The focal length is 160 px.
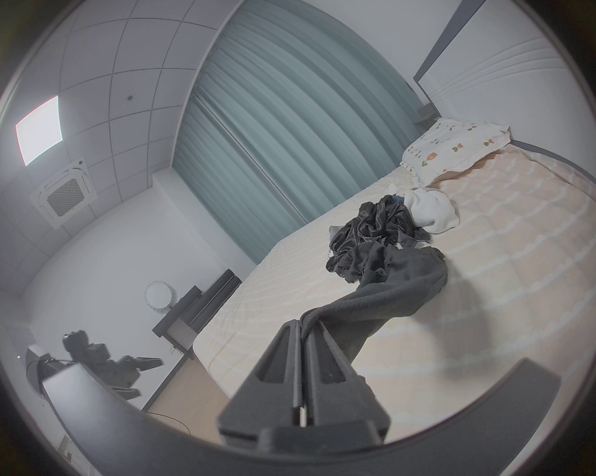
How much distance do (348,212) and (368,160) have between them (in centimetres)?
73.1

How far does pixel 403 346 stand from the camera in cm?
21.5

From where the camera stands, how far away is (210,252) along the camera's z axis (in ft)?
9.256

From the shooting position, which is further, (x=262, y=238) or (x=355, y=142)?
(x=262, y=238)

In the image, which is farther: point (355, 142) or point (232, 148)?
point (232, 148)

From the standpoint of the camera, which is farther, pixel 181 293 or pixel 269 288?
pixel 181 293

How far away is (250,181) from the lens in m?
2.064

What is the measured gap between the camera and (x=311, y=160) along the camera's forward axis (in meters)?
1.586

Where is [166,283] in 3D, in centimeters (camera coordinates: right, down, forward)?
(-230.8, 79.1, 228.9)

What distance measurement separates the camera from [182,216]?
257.2 centimetres

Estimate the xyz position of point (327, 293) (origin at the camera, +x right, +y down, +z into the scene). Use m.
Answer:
(0.096, 0.180, 0.508)

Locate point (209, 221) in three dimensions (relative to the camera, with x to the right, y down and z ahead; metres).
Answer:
(-1.714, -0.329, 2.865)

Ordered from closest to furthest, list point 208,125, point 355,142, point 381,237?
point 381,237 → point 355,142 → point 208,125

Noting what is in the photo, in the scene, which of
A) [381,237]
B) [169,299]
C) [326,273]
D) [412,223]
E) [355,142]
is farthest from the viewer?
[169,299]

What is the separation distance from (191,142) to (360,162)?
2587 mm

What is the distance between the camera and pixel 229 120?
163.7cm

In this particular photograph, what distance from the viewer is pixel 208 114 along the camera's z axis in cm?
168.2

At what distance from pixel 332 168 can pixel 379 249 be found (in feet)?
4.506

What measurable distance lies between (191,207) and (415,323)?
342.2 centimetres

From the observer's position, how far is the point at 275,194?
202.1 cm

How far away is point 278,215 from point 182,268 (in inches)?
82.43

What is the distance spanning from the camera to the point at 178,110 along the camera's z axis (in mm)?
1677

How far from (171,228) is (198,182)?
1068 millimetres
